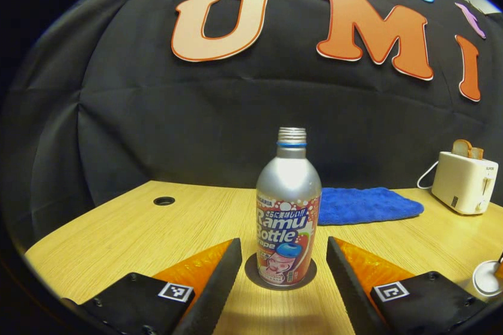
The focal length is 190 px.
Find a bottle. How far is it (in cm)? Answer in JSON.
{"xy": [287, 218], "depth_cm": 15.7}
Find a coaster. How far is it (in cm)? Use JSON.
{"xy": [254, 276], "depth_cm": 19.4}
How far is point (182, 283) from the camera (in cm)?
7.7
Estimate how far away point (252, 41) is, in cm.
39.0
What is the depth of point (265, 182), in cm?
16.1
